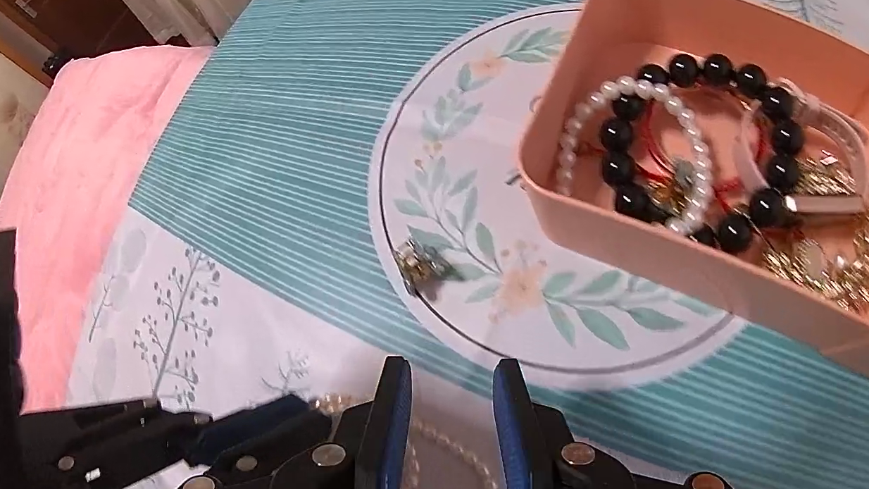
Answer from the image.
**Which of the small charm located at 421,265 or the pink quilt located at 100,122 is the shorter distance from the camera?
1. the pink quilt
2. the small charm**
2

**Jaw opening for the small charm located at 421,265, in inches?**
0.7 inches

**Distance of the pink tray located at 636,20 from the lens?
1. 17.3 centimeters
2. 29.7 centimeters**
1

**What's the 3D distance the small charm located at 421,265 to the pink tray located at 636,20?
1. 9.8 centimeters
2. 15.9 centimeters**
2

